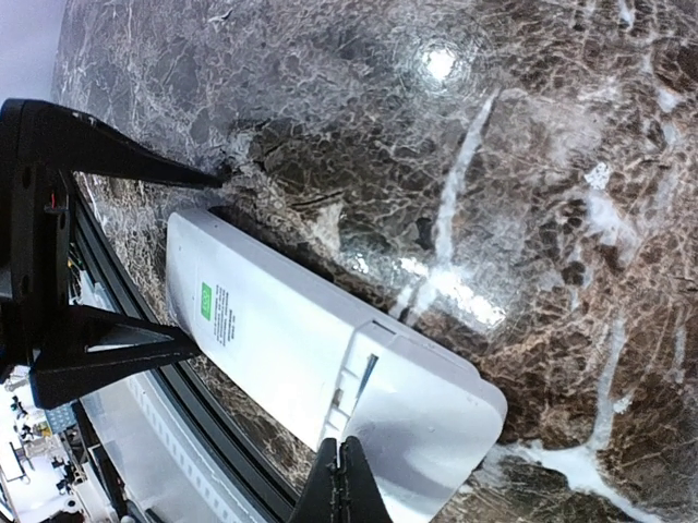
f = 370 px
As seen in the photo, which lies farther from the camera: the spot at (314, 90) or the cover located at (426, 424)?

The spot at (314, 90) sits farther back.

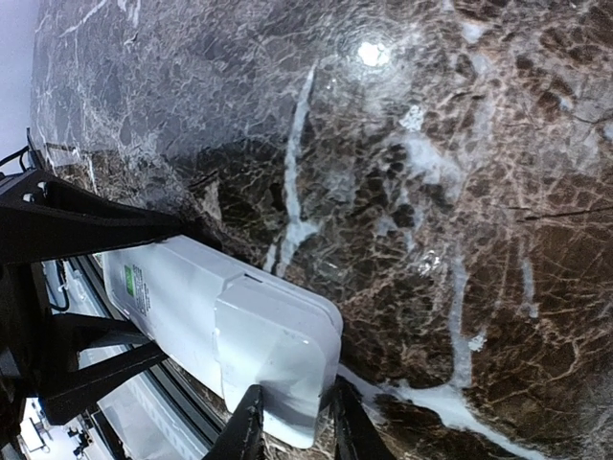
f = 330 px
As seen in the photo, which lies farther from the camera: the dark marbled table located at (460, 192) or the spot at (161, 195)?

The spot at (161, 195) sits farther back.

